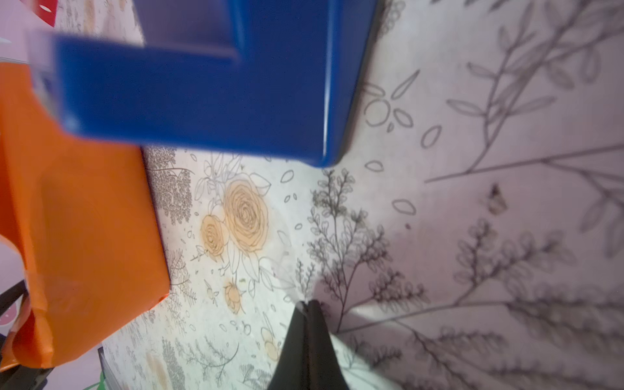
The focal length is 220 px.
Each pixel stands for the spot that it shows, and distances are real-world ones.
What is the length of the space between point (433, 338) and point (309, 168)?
0.230ft

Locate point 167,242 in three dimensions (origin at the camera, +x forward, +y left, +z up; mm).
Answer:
(200, 129, -44)

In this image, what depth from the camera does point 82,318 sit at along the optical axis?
0.505ft

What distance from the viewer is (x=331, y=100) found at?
0.062 m

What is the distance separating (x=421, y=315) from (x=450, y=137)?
53 mm

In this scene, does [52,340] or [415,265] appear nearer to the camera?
[415,265]

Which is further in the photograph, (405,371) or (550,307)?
(405,371)

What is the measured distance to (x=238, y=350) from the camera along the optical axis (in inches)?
5.79

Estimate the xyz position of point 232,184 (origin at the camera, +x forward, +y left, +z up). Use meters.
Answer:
(0.127, 0.044, 0.003)

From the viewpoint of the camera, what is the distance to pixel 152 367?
0.293m

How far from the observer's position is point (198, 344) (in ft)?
0.610

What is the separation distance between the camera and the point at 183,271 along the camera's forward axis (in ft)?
0.608

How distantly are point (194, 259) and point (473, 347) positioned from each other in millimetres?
172

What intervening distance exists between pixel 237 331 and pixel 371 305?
0.344ft

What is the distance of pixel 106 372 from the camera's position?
1.994 ft

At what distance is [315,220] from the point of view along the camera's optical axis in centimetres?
9.4

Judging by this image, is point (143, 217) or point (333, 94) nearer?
point (333, 94)
